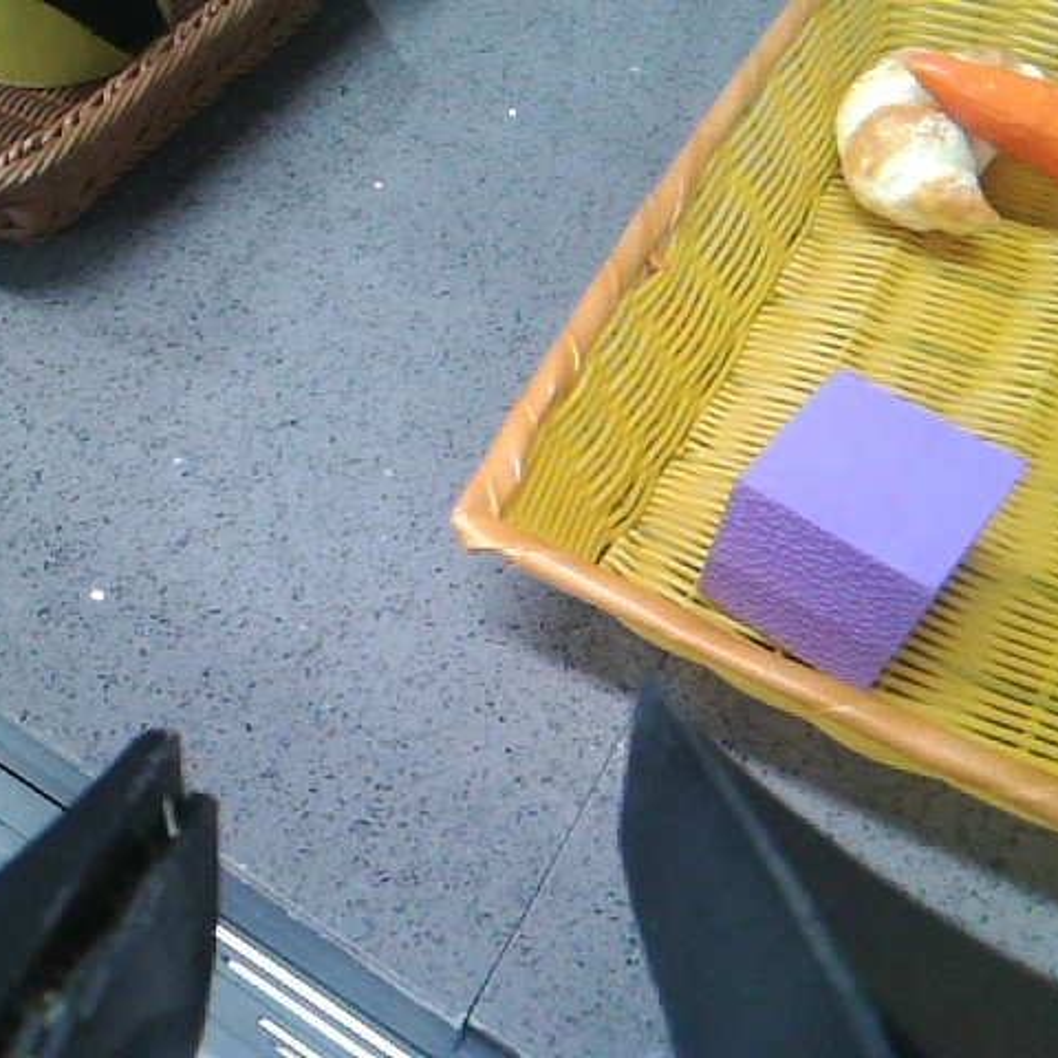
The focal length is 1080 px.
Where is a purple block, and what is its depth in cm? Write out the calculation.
Pixel: (849, 523)
Endpoints: (769, 636), (926, 410)
Apparent size = √((926 - 769)² + (636 - 410)²) = 275 px
Real size ≈ 8.1 cm
Depth = focal length × real size / apparent size = 1080 × 8.1 / 275 = 31.8 cm
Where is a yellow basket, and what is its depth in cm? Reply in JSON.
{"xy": [746, 285], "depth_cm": 42.9}
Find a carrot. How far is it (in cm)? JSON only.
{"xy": [1045, 122], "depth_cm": 41.1}
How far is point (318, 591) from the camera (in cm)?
37.5
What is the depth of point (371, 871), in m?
0.318
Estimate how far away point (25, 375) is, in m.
0.438
